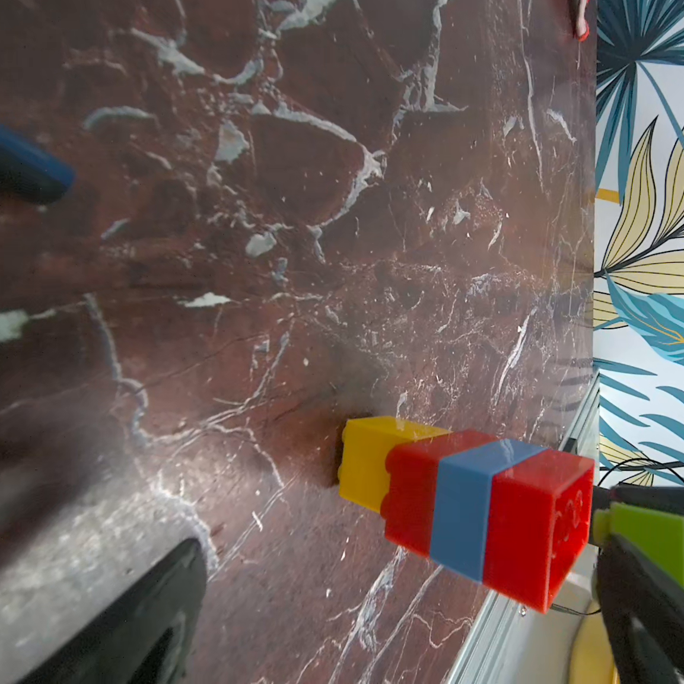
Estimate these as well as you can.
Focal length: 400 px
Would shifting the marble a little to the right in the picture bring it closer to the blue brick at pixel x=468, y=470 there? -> Yes.
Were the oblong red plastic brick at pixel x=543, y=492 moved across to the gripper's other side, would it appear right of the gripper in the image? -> No.
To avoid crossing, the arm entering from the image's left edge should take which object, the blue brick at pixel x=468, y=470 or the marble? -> The marble.
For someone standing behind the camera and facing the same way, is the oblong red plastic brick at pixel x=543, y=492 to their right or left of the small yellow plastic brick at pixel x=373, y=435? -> Right.
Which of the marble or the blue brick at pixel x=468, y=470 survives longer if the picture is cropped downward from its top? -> The blue brick.
